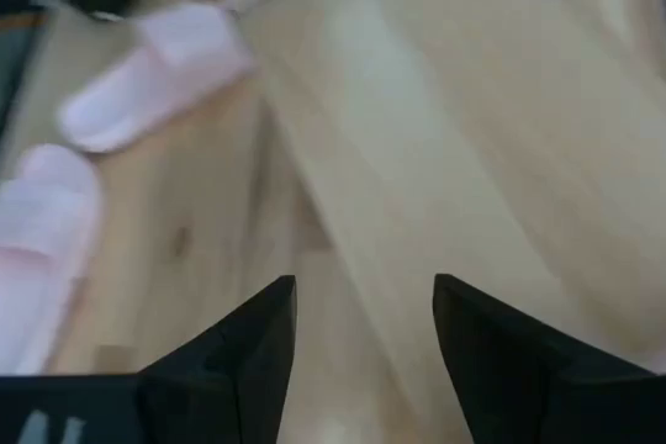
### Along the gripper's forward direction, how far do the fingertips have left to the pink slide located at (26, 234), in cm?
23.6

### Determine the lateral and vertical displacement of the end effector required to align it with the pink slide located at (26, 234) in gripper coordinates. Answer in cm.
left 28.7 and down 7.9

